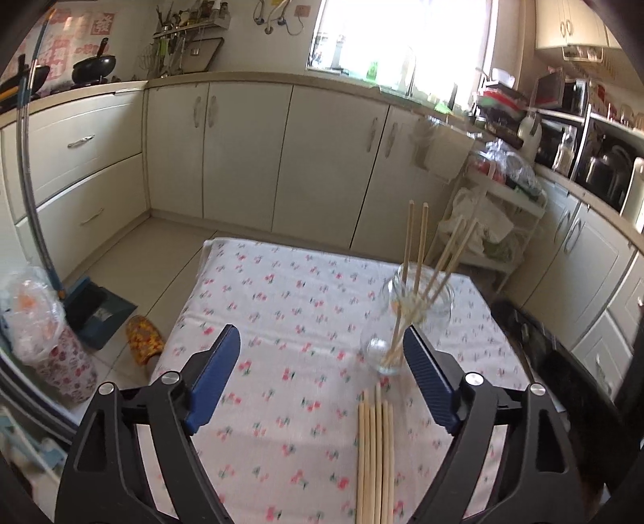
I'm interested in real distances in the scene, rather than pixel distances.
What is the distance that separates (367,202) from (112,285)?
1.145 meters

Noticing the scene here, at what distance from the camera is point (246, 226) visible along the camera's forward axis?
3.775ft

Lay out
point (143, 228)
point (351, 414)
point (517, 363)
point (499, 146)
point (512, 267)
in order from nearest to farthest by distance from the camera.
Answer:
point (351, 414) < point (517, 363) < point (499, 146) < point (512, 267) < point (143, 228)

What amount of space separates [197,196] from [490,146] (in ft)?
4.257

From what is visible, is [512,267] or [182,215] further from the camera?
[182,215]

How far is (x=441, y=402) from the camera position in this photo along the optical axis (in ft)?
0.234

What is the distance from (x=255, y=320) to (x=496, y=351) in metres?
0.379

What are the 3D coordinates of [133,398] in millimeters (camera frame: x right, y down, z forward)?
(-66, 48, 59)

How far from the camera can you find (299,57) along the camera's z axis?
107.8 centimetres

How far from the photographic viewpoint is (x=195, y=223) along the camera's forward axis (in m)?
1.166

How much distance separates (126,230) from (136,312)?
55.6cm

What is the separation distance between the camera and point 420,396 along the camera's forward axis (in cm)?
24.9

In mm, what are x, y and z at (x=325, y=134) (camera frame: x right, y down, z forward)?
(21, -493, 874)

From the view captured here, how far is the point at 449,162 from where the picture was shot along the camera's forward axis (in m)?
0.747

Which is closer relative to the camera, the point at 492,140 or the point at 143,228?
the point at 492,140

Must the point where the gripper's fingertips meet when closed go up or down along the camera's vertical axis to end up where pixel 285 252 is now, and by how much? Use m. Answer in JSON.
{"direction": "up", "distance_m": 0.052}

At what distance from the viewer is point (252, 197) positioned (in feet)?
3.478

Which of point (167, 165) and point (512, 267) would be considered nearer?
point (512, 267)

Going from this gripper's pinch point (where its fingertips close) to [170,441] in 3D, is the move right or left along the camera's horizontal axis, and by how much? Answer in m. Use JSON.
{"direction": "left", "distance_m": 0.039}

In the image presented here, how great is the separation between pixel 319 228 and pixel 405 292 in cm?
91.3

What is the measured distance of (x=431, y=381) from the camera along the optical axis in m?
0.082

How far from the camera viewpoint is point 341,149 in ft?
2.950

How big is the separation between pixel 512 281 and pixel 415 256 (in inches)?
19.62

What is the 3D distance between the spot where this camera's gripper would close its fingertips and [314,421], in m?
0.146

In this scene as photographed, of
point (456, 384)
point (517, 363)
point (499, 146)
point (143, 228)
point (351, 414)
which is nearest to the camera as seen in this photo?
point (456, 384)

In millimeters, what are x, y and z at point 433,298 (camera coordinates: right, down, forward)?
(108, 34, 218)

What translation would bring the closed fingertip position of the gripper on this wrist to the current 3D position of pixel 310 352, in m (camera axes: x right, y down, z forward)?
(-0.011, 0.072, 0.149)
